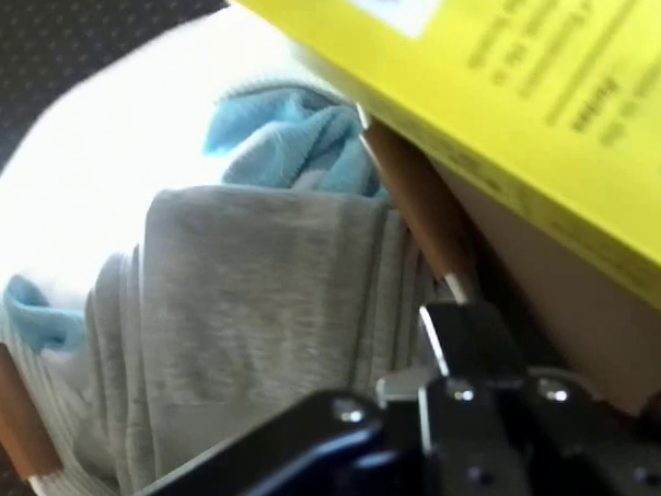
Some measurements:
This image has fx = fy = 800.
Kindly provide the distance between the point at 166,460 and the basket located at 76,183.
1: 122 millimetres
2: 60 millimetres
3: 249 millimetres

3

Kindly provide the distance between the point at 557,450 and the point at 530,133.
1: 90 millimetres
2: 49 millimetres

2

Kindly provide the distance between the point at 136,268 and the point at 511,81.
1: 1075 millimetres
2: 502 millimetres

2

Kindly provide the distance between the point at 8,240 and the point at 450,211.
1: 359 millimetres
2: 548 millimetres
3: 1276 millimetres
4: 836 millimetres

1

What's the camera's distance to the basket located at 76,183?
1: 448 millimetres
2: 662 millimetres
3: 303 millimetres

2

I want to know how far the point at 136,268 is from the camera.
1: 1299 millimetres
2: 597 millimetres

2

